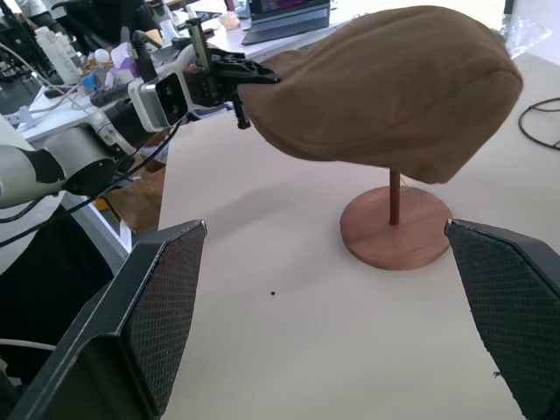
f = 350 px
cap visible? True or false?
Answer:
True
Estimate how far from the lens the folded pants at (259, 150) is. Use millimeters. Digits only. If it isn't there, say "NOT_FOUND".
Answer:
NOT_FOUND
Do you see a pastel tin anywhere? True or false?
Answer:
False
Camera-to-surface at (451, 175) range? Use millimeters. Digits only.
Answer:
316
